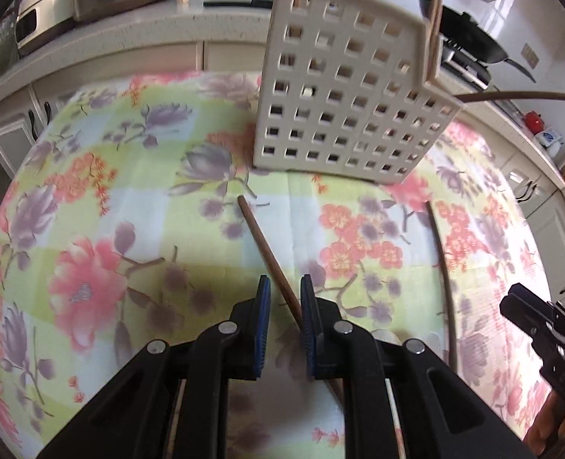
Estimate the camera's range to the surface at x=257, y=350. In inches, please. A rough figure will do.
Looks like 3 inches.
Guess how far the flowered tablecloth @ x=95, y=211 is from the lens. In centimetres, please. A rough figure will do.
About 14 centimetres from the camera.
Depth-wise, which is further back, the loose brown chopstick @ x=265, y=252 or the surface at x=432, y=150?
The surface at x=432, y=150 is farther.
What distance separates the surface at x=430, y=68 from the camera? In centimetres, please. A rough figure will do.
14 centimetres, roughly.
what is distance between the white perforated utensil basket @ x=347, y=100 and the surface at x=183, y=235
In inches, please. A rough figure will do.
About 5 inches, straight-line.
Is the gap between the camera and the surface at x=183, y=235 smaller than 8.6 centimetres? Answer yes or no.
no
